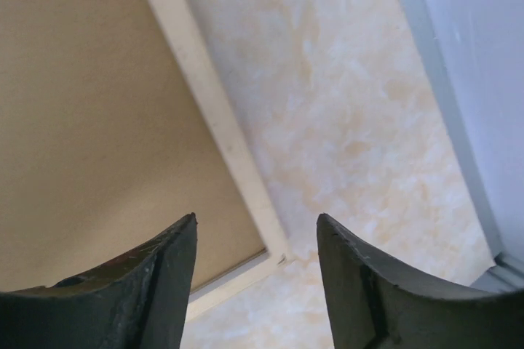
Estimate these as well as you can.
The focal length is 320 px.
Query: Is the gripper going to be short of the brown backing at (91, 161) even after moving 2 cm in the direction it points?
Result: yes
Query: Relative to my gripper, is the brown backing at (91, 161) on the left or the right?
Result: left
